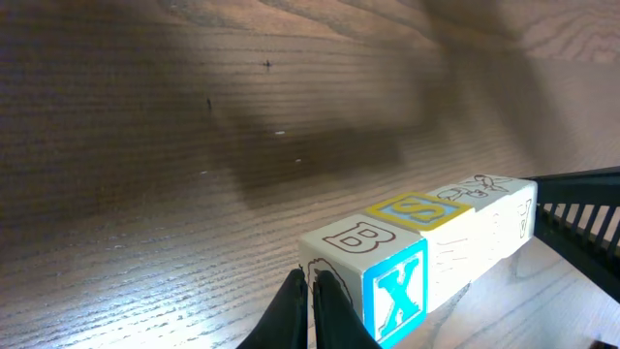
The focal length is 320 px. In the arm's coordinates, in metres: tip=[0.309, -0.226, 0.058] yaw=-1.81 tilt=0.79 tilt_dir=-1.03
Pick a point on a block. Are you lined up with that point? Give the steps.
Block: at (373, 253)
Going straight down, the gripper lands at: (228, 253)
Error right in the picture ≈ 0.010 m
Error up in the picture ≈ 0.012 m
Picture right, in the arm's axes = (cos(yaw), sin(yaw)) = (cos(-1.81), sin(-1.81)) = (-0.237, -0.972)
Picture up, in the arm's axes = (-sin(yaw), cos(yaw)) = (0.972, -0.237)
Move = error right * picture right + error up * picture up = 0.010 * (-0.237, -0.972) + 0.012 * (0.972, -0.237) = (0.009, -0.013) m
Goal = tip + move = (0.309, -0.226) + (0.009, -0.013) = (0.318, -0.239) m
Distance to move = sqrt(0.009^2 + (-0.013)^2) = 0.016 m
Lined up (within 0.02 m)? 0.016 < 0.02, so yes
